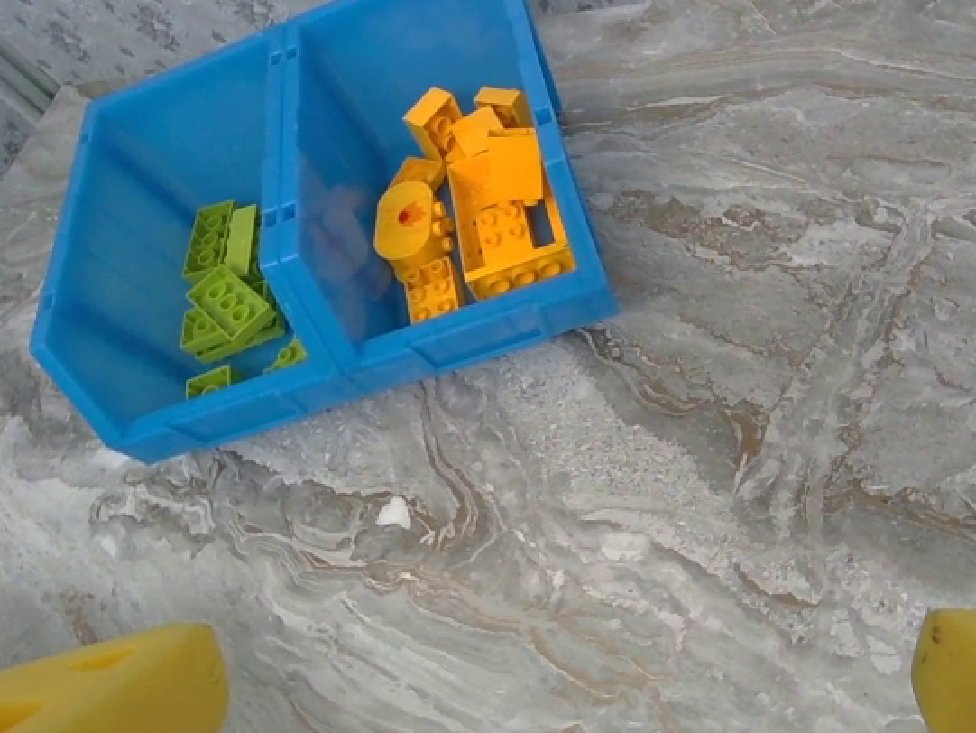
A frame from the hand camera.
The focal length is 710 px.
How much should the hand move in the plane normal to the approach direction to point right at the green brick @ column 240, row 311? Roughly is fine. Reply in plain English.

Aligning the claw with the green brick @ column 240, row 311 in the end effector's frame takes 21 cm left and 8 cm down.

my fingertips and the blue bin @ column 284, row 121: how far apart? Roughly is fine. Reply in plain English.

The gap from the gripper tips to the blue bin @ column 284, row 121 is around 39 cm.

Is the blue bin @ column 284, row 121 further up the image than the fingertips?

Yes.

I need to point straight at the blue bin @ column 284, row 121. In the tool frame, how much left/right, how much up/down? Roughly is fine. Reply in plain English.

To line the gripper up with the blue bin @ column 284, row 121 in its own frame, it should move 16 cm left and 4 cm up.

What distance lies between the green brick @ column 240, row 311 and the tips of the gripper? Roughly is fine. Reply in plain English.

The gap between the jaw tips and the green brick @ column 240, row 311 is about 42 cm.

